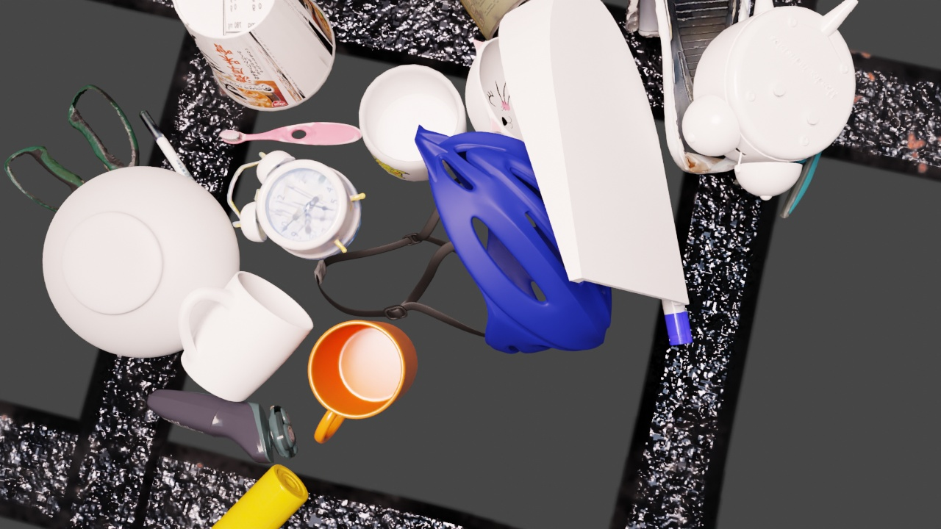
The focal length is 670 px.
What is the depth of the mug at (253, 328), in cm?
57.9
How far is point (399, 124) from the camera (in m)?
0.575
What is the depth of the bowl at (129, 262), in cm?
59.8
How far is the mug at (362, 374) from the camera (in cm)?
57.6
